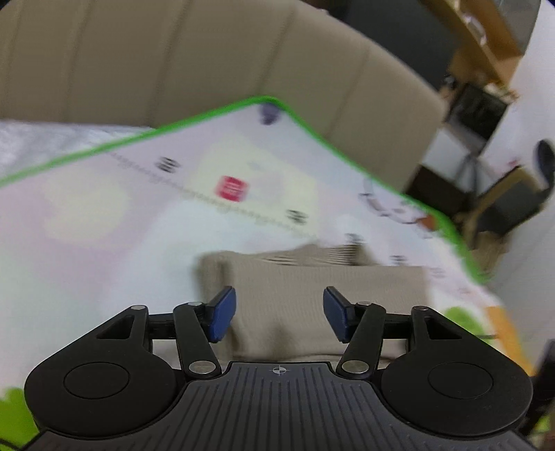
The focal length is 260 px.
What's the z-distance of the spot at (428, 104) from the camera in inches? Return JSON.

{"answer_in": 21.6}

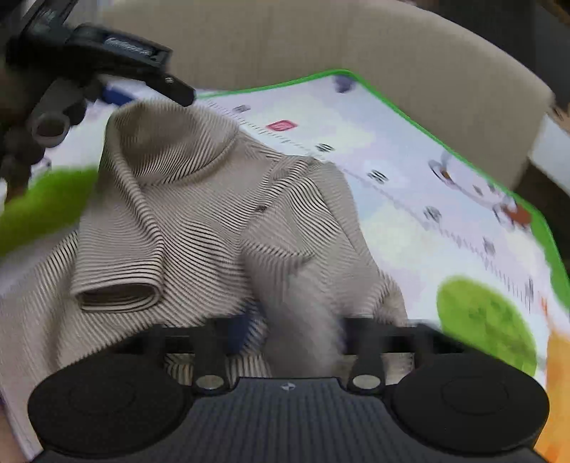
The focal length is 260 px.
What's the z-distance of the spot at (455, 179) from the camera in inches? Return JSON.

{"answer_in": 17.1}

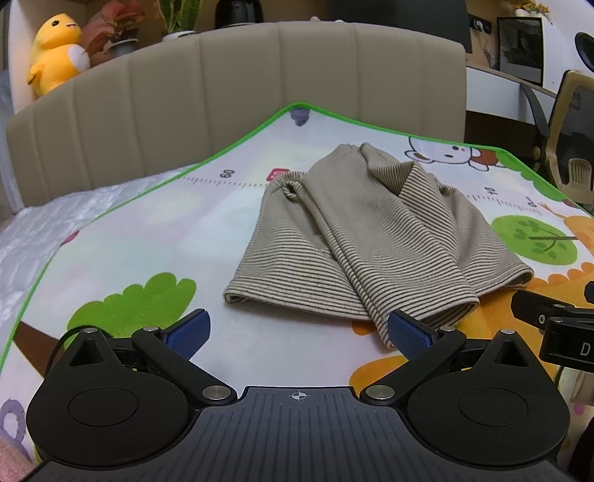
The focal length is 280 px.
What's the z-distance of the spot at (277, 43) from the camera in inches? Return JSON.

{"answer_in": 20.3}

